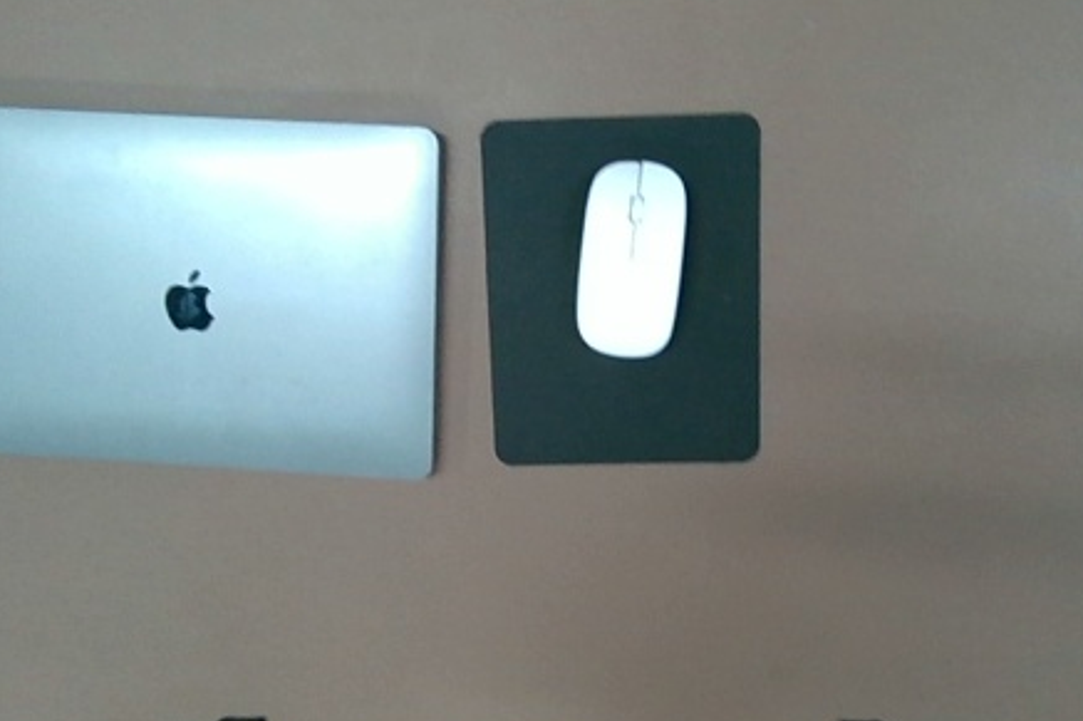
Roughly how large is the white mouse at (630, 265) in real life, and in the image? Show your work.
Physical size ~ 11.5 cm
Edges: (621, 358), (641, 161)
Apparent size = sqrt((641 - 621)**2 + (358 - 161)**2) = 198 px
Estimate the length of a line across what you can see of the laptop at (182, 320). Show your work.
Physical size ~ 21.1 cm
Edges: (175, 462), (192, 118)
Apparent size = sqrt((192 - 175)**2 + (462 - 118)**2) = 344 px
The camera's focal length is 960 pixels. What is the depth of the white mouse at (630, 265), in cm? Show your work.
Distance from the camera = focal length * physical size / apparent size = 960 * 11.5 / 198 = 55.8 cm
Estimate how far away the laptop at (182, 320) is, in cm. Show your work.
Distance from the camera = focal length * physical size / apparent size = 960 * 21.1 / 344 = 58.9 cm
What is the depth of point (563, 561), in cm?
61.5
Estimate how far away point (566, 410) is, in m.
0.597
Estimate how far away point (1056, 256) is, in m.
0.570
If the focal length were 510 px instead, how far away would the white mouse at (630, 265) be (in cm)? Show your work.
Distance from the camera = focal length * physical size / apparent size = 510 * 11.5 / 198 = 29.6 cm
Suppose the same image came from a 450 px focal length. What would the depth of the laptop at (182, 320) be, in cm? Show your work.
Distance from the camera = focal length * physical size / apparent size = 450 * 21.1 / 344 = 27.6 cm
